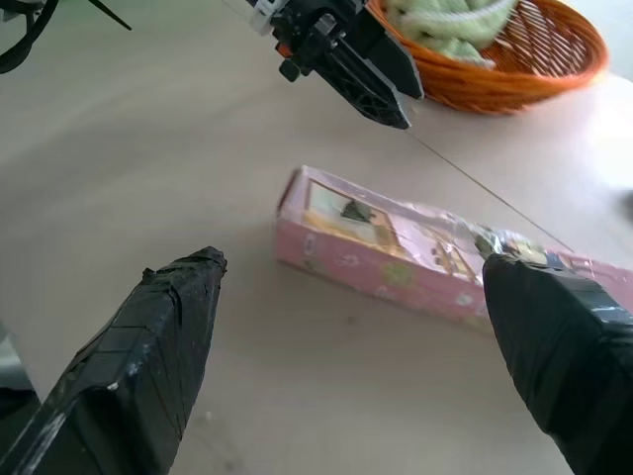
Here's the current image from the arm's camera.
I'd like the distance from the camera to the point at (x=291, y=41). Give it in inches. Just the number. 8.6
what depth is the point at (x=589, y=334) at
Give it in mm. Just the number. 64
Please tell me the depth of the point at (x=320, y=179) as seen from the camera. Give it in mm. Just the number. 266
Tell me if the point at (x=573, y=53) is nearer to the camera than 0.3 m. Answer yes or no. no
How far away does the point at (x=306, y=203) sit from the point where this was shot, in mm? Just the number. 252
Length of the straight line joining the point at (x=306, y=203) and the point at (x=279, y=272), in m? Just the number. 0.055
